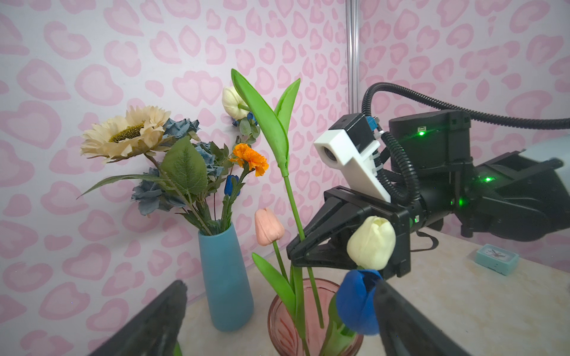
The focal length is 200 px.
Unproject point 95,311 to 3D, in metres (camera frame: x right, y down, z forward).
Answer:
(-0.393, 0.271, 0.430)

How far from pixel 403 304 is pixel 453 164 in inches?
7.93

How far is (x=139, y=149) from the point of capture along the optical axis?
0.23 metres

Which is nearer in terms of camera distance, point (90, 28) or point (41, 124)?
point (41, 124)

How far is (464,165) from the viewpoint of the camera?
205 mm

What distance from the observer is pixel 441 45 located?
1.925 feet

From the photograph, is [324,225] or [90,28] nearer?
[324,225]

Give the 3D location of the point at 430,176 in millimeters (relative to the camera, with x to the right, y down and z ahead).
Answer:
(176, -1, 229)

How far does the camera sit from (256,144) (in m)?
0.61

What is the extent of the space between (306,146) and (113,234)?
59.4 centimetres

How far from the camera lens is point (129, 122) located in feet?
0.85

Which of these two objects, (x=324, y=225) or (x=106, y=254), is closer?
(x=324, y=225)

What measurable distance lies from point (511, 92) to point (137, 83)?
900 millimetres

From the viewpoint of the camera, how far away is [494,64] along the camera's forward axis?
0.52 metres

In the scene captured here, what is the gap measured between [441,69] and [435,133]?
577mm

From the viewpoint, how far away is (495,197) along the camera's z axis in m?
0.19

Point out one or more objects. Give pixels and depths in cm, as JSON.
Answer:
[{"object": "sunflower", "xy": [126, 132], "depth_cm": 24.4}]

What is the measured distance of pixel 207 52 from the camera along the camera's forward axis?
0.50m
